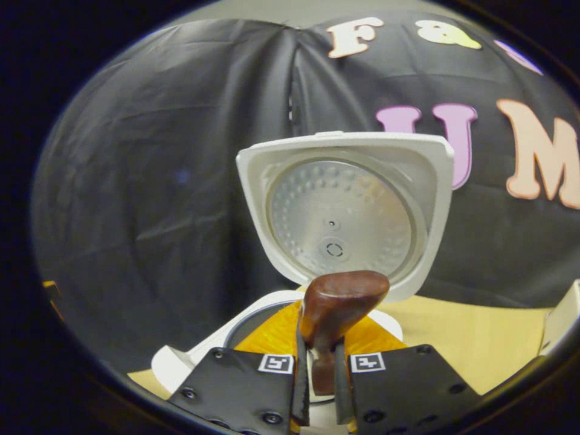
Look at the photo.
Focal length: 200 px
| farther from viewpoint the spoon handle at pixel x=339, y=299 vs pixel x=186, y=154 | Pixel x=186, y=154 |
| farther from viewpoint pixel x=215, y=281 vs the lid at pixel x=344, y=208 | Pixel x=215, y=281 |
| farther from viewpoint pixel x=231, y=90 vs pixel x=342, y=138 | Pixel x=231, y=90 |
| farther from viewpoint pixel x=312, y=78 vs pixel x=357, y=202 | Pixel x=312, y=78 |
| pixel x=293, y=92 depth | 57.1 cm |
